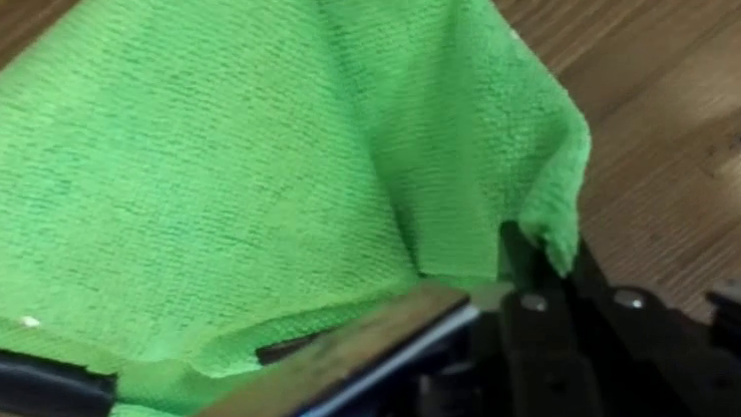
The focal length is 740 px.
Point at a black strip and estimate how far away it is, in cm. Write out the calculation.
Pixel: (27, 385)
Edges: (21, 416), (34, 357)
Span in the image = sqrt((34 - 21)^2 + (416 - 357)^2) = 60 px
Physical span: about 2.0 cm
Depth = focal length * physical span / span in the image = 740 * 2.0 / 60 = 24.7 cm
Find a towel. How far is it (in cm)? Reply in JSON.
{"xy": [182, 160], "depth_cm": 21.1}
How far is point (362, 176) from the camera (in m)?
0.226
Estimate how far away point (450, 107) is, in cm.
20.1
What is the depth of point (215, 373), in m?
0.241
